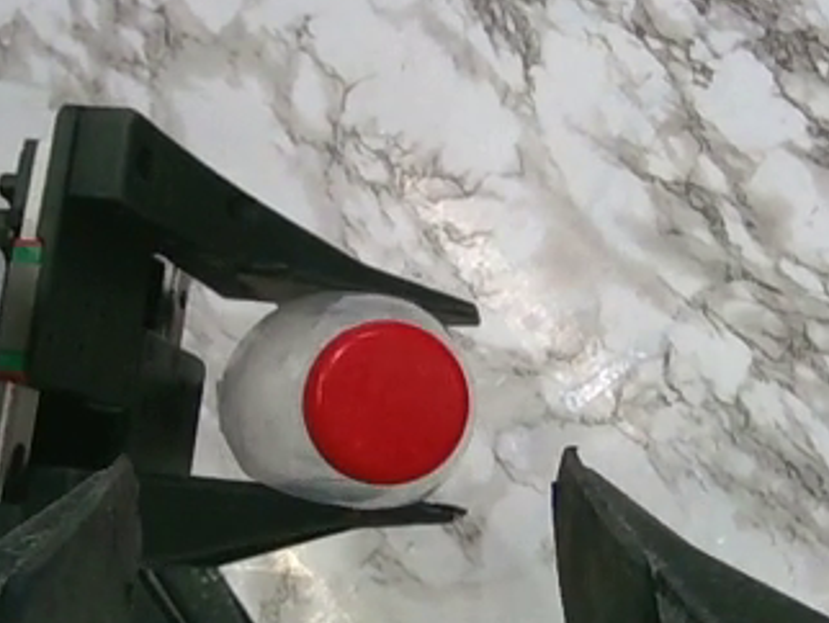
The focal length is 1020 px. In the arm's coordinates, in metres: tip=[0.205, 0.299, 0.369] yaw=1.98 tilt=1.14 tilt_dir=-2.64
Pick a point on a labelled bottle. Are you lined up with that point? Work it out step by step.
Labelled bottle: pixel (348, 387)
Going straight down, the gripper lands at: (530, 578)
Error right in the image ≈ -0.008 m
Error up in the image ≈ 0.023 m
Image right, in the arm's axes = (cos(yaw), sin(yaw)) = (cos(1.98), sin(1.98)) = (-0.398, 0.917)
Image up, in the arm's axes = (-sin(yaw), cos(yaw)) = (-0.917, -0.398)
Move = error right × image right + error up × image up = -0.008 × (-0.398, 0.917) + 0.023 × (-0.917, -0.398) = (-0.018, -0.016) m
Goal = tip + move = (0.205, 0.299) + (-0.018, -0.016) = (0.187, 0.283) m
Length of the move = √((-0.018)² + (-0.016)²) = 0.024 m
Lined up (within 0.02 m)? 0.024 ≥ 0.02, so no
